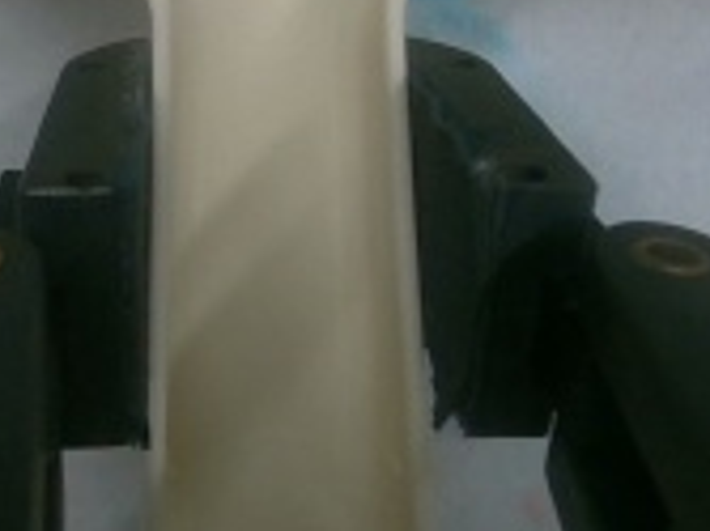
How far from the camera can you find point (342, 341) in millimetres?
102

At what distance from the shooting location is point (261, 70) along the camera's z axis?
9.9 cm

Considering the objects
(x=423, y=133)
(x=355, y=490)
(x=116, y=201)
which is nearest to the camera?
(x=116, y=201)

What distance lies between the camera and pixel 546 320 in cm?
7.4

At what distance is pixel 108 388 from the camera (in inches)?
2.65

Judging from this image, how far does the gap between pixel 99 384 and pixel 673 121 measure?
81 mm

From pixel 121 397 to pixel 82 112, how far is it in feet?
0.073

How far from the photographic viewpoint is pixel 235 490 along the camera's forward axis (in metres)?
0.100

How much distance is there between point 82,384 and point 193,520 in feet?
0.118

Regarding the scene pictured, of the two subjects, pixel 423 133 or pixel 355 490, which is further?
pixel 355 490

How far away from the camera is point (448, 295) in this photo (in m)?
0.078

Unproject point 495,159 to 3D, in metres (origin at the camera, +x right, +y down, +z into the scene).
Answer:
(0.010, -0.008, 0.072)

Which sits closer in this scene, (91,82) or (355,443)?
(91,82)

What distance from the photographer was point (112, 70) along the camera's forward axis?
78mm

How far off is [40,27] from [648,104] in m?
0.075

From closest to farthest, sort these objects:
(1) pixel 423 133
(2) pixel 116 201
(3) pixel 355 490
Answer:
(2) pixel 116 201 → (1) pixel 423 133 → (3) pixel 355 490

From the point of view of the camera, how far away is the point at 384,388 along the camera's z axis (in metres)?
0.101

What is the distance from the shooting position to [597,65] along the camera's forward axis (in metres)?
0.116

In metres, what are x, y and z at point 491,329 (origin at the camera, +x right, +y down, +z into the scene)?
(0.010, 0.005, 0.074)

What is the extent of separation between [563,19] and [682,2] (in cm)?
1.5

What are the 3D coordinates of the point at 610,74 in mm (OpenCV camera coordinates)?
(31, -24, 117)

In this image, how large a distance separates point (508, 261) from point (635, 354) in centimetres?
1.3
